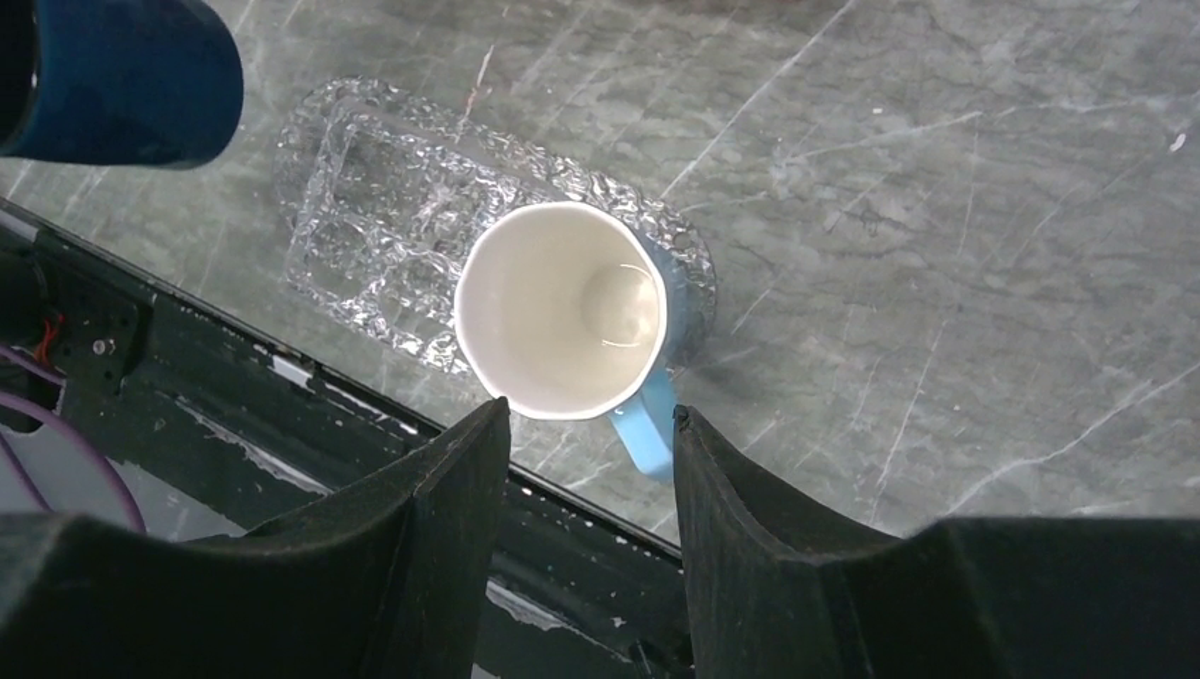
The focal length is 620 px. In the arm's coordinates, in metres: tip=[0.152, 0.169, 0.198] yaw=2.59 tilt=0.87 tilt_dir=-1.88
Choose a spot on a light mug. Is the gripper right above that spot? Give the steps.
Light mug: pixel (572, 289)
Where the gripper would land: (653, 381)
Gap right in the picture ≈ -0.061 m
Gap up in the picture ≈ 0.038 m
Picture right, in the arm's axes = (cos(yaw), sin(yaw)) = (cos(2.59), sin(2.59)) = (-0.852, 0.524)
Picture up, in the arm's axes = (-sin(yaw), cos(yaw)) = (-0.524, -0.852)
Move = gap right · picture right + gap up · picture up = -0.061 · (-0.852, 0.524) + 0.038 · (-0.524, -0.852) = (0.032, -0.064) m
New position = tip + move = (0.152, 0.169) + (0.032, -0.064) = (0.184, 0.105) m
Length of the move = √(0.032² + (-0.064)²) = 0.072 m
Lined up (within 0.02 m)? 0.072 ≥ 0.02, so no
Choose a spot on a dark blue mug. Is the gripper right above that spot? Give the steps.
Dark blue mug: pixel (118, 67)
Where the gripper would land: (653, 381)
Gap right in the picture ≈ -0.207 m
Gap up in the picture ≈ 0.121 m
Picture right, in the arm's axes = (cos(yaw), sin(yaw)) = (cos(2.59), sin(2.59)) = (-0.852, 0.524)
Picture up, in the arm's axes = (-sin(yaw), cos(yaw)) = (-0.524, -0.852)
Move = gap right · picture right + gap up · picture up = -0.207 · (-0.852, 0.524) + 0.121 · (-0.524, -0.852) = (0.113, -0.212) m
New position = tip + move = (0.152, 0.169) + (0.113, -0.212) = (0.265, -0.043) m
Length of the move = √(0.113² + (-0.212)²) = 0.240 m
Lined up (within 0.02 m)? 0.240 ≥ 0.02, so no
